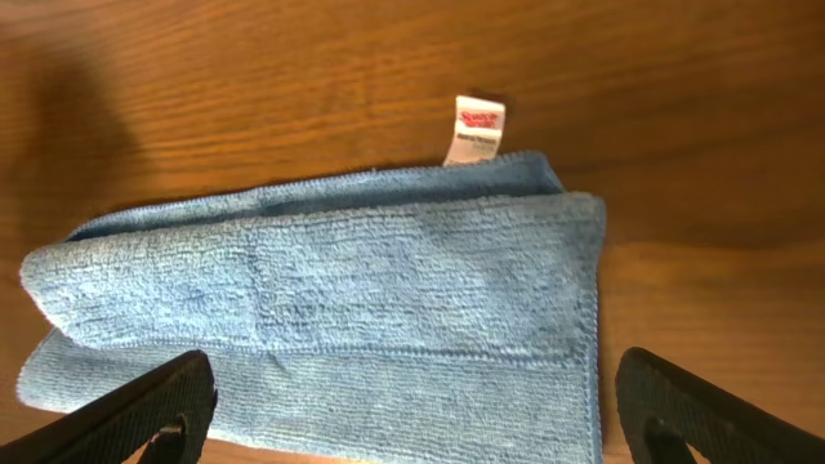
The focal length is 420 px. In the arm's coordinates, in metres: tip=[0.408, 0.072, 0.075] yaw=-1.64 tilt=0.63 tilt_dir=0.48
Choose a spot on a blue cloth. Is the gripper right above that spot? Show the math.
Blue cloth: pixel (379, 294)
Going straight down, the gripper lands at: (472, 338)
Offset right in the picture ≈ -0.037 m
Offset up in the picture ≈ 0.015 m
Picture right, in the arm's axes = (cos(yaw), sin(yaw)) = (cos(-1.64), sin(-1.64)) = (-0.069, -0.998)
Picture up, in the arm's axes = (-sin(yaw), cos(yaw)) = (0.998, -0.069)
Move = offset right × picture right + offset up × picture up = -0.037 × (-0.069, -0.998) + 0.015 × (0.998, -0.069) = (0.018, 0.036) m
New position = tip + move = (0.408, 0.072) + (0.018, 0.036) = (0.426, 0.108) m
Distance to move = √(0.018² + 0.036²) = 0.040 m
Lined up (within 0.02 m)? 0.040 ≥ 0.02, so no
